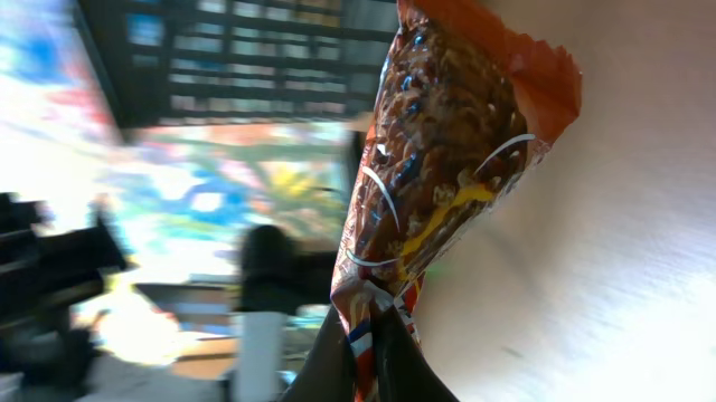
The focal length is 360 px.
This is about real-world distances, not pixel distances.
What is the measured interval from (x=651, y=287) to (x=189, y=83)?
13.18 inches

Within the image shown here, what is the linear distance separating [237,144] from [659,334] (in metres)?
1.137

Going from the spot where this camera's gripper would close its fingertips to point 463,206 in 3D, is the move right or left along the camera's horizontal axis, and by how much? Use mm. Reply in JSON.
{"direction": "right", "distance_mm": 24}

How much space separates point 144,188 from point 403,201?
4.637 feet

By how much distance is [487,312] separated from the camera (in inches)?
9.51

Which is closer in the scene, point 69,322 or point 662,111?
point 662,111

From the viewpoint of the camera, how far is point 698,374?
12.9cm

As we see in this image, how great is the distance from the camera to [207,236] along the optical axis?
1533 millimetres

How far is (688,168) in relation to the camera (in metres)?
0.135

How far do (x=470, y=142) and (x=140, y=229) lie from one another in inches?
64.58

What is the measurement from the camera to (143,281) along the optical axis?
1.651m

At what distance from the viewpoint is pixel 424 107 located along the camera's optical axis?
7.7cm

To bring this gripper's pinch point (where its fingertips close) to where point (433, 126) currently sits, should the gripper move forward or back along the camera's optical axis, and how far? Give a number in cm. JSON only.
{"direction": "back", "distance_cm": 1.9}

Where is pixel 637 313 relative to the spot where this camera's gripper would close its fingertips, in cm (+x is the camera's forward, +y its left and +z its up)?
(5.5, -11.8, -1.3)

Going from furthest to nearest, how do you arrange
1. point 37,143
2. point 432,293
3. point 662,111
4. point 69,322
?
point 37,143 > point 69,322 > point 432,293 > point 662,111

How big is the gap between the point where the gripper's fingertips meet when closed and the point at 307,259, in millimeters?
318

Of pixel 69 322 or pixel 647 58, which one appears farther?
pixel 69 322

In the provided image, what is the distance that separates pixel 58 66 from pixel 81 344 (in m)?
0.731

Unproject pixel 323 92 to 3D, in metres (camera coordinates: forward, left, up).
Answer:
(0.349, 0.030, 0.103)

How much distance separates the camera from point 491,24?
0.266ft

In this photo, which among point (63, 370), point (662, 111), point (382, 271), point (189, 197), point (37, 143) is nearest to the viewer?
point (382, 271)

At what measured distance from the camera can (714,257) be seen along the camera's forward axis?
0.126 metres

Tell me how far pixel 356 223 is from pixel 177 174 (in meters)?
1.308

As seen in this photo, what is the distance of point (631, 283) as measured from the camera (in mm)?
152

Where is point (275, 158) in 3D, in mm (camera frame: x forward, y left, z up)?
(1204, 261, 137)

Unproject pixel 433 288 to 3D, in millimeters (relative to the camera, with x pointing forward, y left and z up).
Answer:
(312, -68, -77)

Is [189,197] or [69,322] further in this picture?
[189,197]
